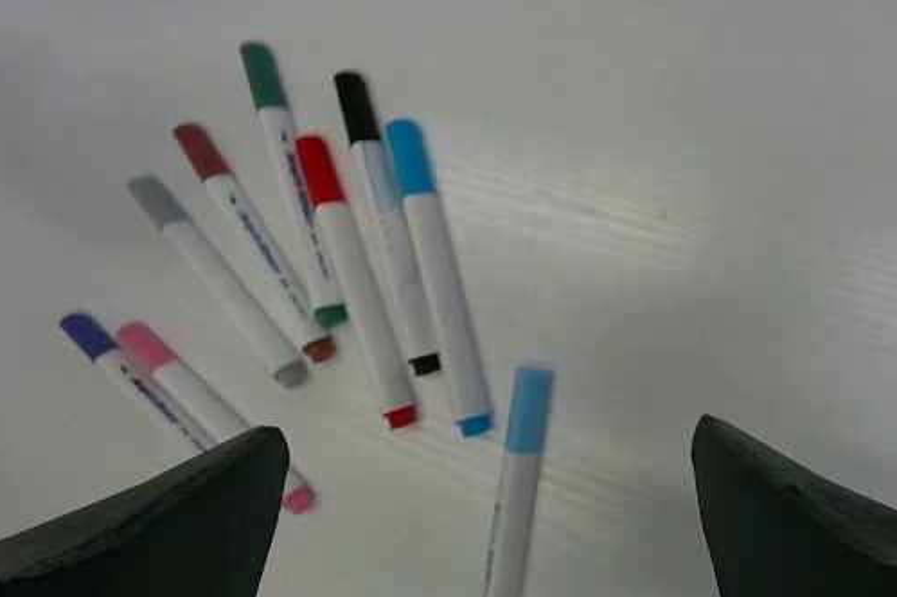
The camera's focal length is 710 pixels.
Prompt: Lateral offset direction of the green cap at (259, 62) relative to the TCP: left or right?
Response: Aligning the TCP with the green cap at (259, 62) requires a shift to the left.

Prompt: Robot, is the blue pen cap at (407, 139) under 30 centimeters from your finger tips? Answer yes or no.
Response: yes

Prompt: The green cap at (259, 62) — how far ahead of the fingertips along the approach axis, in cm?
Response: The green cap at (259, 62) lies ahead of the gripper tips, along the gripper axis, by 19.4 centimeters.

